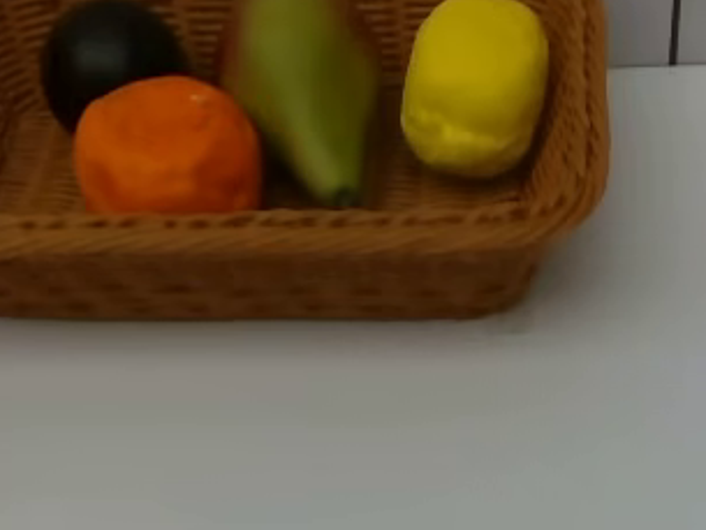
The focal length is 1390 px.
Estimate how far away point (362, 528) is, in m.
0.487
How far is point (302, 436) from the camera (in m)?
0.518
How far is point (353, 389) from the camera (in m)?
0.533
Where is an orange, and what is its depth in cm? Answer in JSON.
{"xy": [165, 146], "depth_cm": 53.7}
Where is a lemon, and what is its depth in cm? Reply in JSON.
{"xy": [480, 61], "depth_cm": 55.8}
